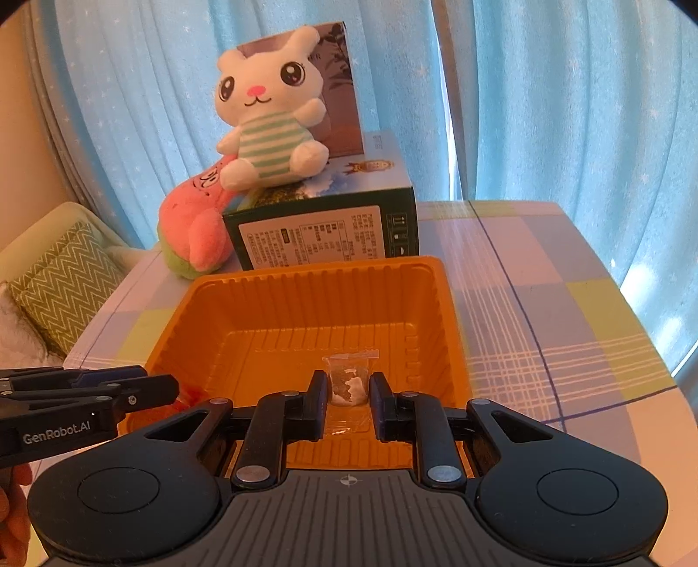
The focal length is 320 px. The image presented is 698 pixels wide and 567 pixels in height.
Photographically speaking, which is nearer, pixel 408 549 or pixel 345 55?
pixel 408 549

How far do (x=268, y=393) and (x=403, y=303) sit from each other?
6.20 inches

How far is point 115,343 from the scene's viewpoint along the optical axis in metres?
0.387

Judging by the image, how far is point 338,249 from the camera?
34.3 cm

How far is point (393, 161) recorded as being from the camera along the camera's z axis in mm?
355

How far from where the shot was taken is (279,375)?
0.310 meters

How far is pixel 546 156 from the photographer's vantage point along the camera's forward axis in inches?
18.82

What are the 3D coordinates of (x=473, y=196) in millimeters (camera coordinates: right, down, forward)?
(232, -195, 554)

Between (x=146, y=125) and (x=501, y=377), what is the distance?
3.417 ft

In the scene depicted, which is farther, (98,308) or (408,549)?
(98,308)

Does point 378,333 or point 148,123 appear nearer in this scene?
point 378,333

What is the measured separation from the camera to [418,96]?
44.0cm

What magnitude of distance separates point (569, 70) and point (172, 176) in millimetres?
1017

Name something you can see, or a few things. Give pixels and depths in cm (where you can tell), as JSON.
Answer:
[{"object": "tray", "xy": [306, 271], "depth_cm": 32.0}, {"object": "red candy", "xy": [189, 395], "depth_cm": 28.4}, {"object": "clear wrapper", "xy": [349, 379]}, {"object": "zigzag cushion", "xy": [65, 287]}]

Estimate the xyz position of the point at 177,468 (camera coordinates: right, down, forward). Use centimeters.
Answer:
(-3.4, 3.4, 5.3)

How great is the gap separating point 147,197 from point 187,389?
3.248 ft

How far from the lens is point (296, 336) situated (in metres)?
0.344

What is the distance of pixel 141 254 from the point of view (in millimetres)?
987
